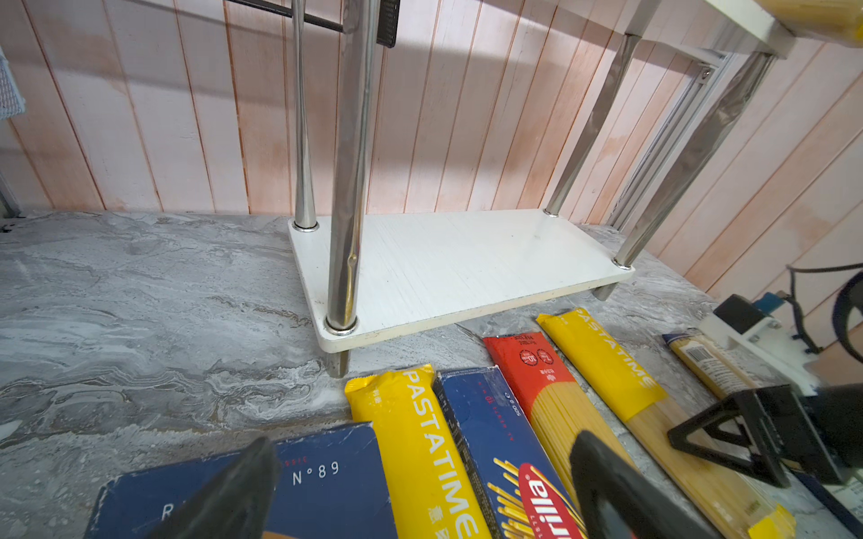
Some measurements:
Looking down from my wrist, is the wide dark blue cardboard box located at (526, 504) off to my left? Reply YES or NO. NO
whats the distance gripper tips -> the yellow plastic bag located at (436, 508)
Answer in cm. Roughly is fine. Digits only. 15
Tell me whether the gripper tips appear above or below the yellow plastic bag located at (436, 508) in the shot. above
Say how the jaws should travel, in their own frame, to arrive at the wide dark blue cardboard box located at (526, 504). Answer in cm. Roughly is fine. right by 8, then down by 15, then forward by 6
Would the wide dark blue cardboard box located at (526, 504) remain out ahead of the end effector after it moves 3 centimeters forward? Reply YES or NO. YES
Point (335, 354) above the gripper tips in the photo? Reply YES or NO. YES
